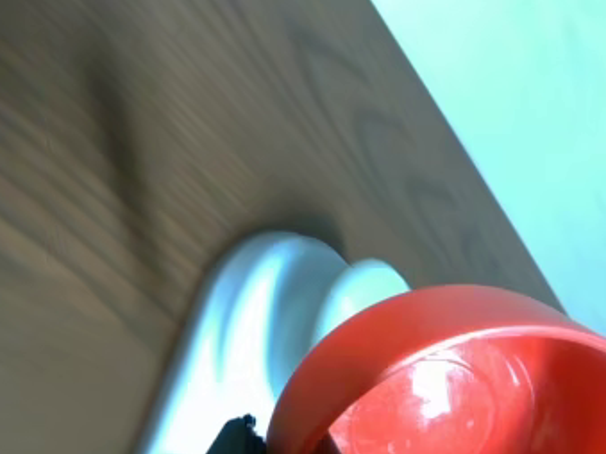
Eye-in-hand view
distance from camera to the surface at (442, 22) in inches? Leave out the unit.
20.4
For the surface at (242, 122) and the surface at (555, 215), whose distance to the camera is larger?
surface at (555, 215)
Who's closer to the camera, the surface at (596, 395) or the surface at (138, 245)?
surface at (596, 395)
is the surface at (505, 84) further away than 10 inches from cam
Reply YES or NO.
YES
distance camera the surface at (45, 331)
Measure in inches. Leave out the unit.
10.9
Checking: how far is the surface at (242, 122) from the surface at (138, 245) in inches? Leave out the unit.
4.6
